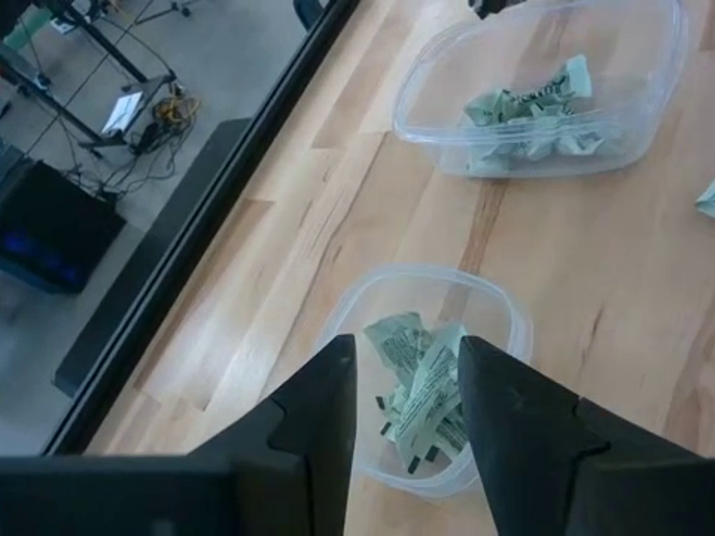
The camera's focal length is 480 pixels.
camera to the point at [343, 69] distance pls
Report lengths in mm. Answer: 442mm
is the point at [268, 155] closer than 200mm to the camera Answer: no
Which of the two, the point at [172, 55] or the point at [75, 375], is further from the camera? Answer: the point at [172, 55]
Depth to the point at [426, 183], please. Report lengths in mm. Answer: 309mm
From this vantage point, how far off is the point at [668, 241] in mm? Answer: 211mm
